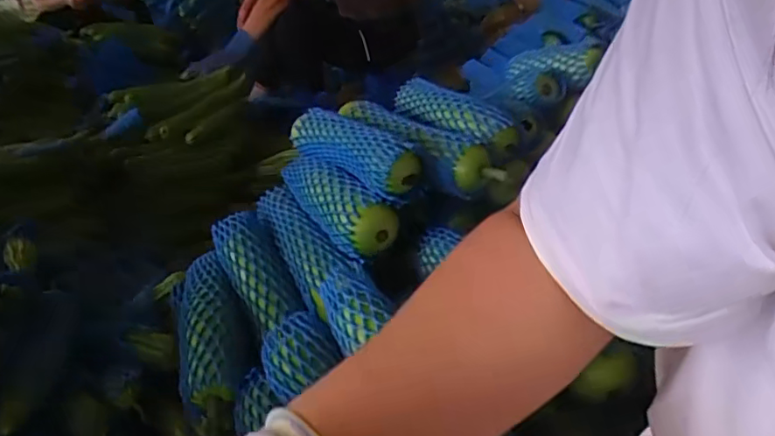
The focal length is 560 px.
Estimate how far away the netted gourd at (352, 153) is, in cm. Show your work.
Edges: (296, 119), (418, 183)
Physical span ≈ 17.2 cm
Span in the image = √((418 - 296)² + (183 - 119)²) = 138 px
Depth = focal length × physical span / span in the image = 560 × 17.2 / 138 = 69.8 cm
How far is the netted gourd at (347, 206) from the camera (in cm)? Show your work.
Edges: (287, 165), (390, 246)
Physical span ≈ 16.4 cm
Span in the image = √((390 - 287)² + (246 - 165)²) = 131 px
Depth = focal length × physical span / span in the image = 560 × 16.4 / 131 = 70.1 cm
